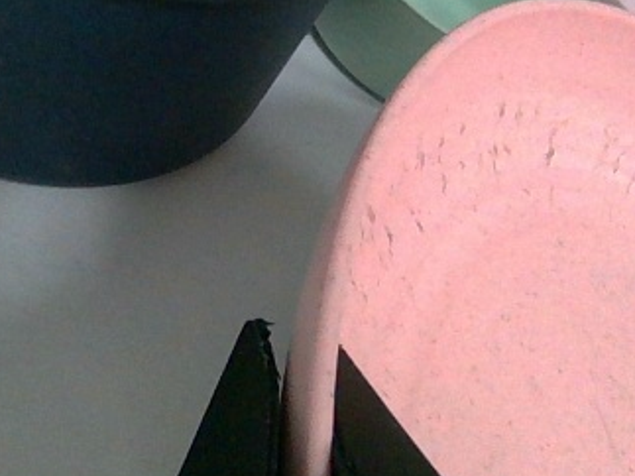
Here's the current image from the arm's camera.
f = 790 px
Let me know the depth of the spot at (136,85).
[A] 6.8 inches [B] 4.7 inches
[A] 6.8 inches
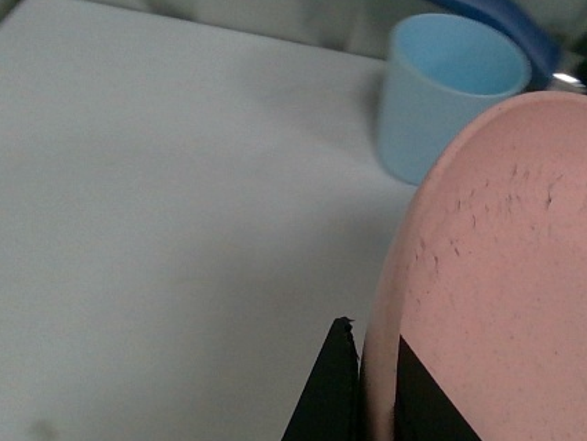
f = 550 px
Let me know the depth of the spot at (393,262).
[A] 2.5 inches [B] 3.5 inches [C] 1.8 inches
[B] 3.5 inches
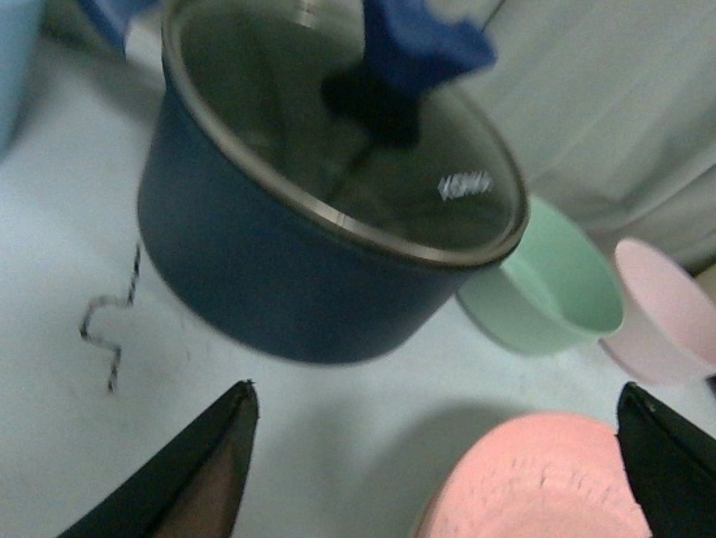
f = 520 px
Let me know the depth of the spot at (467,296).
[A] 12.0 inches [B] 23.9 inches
[A] 12.0 inches
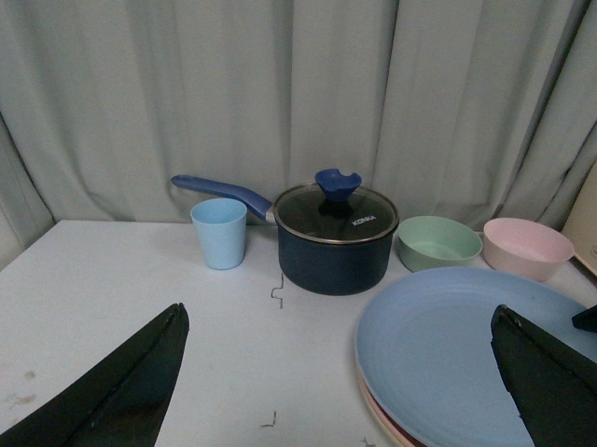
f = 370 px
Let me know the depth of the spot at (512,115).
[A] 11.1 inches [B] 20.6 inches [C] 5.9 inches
[B] 20.6 inches
